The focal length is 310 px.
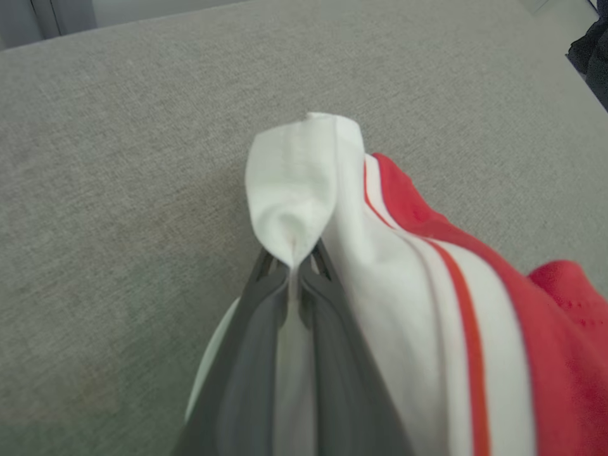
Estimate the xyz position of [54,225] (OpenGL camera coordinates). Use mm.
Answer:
(-86, 1, -99)

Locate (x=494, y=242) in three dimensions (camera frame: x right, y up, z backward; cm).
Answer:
(12.1, -0.9, -20.4)

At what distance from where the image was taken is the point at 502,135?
253mm

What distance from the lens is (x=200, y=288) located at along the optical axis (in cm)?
10.7

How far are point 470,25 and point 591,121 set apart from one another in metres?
0.182

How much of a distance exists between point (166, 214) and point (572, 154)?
0.366 meters

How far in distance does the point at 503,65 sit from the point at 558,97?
88 millimetres

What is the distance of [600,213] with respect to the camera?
29.0 centimetres

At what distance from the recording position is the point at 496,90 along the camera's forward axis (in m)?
0.278

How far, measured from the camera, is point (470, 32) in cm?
30.6

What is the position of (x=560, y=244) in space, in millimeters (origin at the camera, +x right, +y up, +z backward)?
(193, -12, -240)

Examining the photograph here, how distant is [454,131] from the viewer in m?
0.219

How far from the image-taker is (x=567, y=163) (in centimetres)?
29.0

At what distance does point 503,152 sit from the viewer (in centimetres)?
24.5

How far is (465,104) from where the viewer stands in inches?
9.54
